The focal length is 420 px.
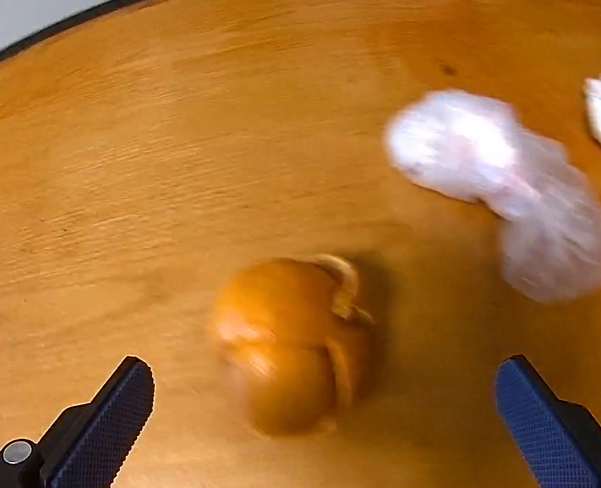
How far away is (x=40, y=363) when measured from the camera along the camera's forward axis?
0.17m

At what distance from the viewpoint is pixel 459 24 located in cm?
25.2

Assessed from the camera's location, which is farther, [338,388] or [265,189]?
[265,189]

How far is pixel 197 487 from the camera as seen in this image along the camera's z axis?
5.63 inches

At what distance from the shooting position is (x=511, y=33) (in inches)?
9.69

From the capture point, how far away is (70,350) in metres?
0.17

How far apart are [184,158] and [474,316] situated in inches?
6.36

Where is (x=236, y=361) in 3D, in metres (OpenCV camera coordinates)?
(-0.020, 0.036, 0.126)

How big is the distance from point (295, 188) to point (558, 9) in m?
0.28

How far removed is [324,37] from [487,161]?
0.488 feet

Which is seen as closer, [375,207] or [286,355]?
[286,355]

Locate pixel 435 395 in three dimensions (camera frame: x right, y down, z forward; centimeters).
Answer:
(5.2, 5.8, 15.1)

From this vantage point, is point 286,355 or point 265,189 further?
point 265,189

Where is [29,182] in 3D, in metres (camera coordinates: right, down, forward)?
(-0.170, -0.040, 0.225)

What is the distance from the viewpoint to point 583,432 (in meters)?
0.07

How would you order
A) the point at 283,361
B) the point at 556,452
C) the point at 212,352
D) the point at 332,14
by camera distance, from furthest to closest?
the point at 332,14 > the point at 212,352 > the point at 283,361 > the point at 556,452

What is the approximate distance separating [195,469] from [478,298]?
13.6 centimetres

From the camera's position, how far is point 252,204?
19.7 centimetres

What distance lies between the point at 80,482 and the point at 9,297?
0.17 metres

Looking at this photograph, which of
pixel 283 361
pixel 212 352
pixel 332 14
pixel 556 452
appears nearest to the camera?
pixel 556 452

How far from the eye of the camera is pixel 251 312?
0.13 meters

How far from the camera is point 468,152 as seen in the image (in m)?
0.16

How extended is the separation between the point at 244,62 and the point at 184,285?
14.7 centimetres
